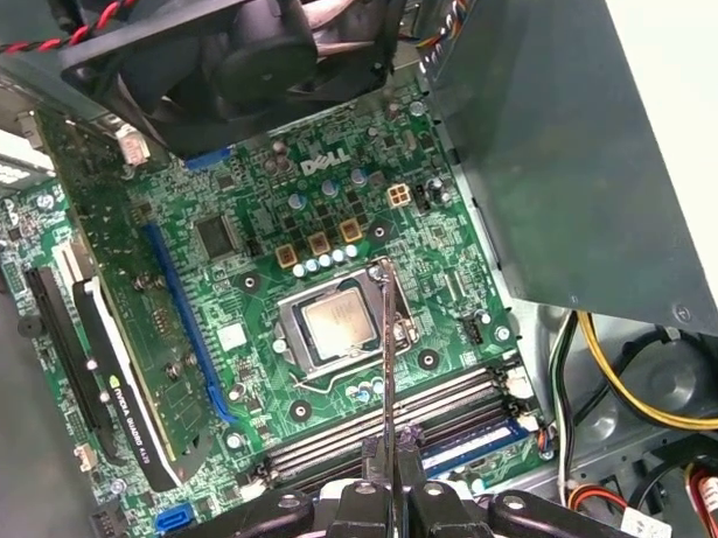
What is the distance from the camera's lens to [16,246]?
0.803ft

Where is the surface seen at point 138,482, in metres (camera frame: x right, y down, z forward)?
(-0.119, 0.115, 0.246)

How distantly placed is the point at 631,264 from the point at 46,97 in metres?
0.217

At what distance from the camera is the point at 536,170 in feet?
0.599

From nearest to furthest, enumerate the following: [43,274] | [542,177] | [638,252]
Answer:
[638,252]
[542,177]
[43,274]

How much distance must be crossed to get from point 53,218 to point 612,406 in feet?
1.090

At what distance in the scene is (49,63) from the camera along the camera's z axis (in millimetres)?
156

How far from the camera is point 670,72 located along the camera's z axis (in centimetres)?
11.5

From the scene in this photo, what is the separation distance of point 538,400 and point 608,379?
4.6 centimetres

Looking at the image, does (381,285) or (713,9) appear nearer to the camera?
(713,9)

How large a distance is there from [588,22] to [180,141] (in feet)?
0.470

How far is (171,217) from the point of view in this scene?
0.249 meters

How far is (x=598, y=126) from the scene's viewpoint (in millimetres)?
135

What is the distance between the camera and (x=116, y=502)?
0.796ft

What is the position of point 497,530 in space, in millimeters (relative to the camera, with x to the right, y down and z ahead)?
(29, 55, 95)

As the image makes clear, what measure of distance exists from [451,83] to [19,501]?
0.282m

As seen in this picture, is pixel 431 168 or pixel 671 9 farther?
pixel 431 168

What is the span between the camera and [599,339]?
27.0cm

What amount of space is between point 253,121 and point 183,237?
0.085 meters

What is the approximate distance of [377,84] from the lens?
197mm

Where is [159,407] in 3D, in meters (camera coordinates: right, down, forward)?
(-0.078, 0.054, 0.180)

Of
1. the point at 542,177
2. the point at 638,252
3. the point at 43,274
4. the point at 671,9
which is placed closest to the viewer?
the point at 671,9
